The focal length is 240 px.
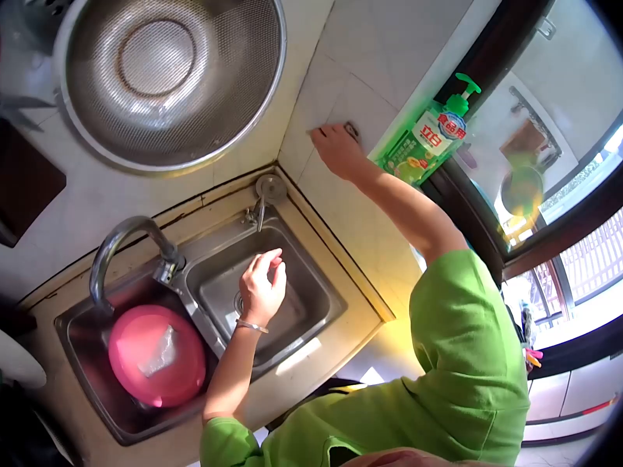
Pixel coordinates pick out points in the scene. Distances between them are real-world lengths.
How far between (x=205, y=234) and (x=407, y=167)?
0.490 metres

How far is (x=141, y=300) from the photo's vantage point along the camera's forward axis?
52.0cm

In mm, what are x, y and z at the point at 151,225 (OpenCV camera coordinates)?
(-269, -11, 340)

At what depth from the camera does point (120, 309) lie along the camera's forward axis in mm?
474

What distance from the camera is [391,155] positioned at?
0.429 metres

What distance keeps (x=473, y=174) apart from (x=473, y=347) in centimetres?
128.9

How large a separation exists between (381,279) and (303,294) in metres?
0.273

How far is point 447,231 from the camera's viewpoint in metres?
0.280

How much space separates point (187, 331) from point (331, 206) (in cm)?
52.2

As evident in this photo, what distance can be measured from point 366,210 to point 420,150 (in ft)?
0.637

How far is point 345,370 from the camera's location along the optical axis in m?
1.043

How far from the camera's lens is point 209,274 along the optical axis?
74.0 centimetres

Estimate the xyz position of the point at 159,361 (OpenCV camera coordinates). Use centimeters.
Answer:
(-41.1, 36.1, 49.4)

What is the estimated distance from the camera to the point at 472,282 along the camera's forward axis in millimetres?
206

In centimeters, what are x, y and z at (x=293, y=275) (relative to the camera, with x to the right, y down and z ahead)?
(-5.6, 12.9, 73.5)

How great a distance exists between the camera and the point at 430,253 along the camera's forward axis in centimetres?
29.4

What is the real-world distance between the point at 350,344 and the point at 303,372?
13.5 cm

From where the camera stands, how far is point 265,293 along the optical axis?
35.9cm
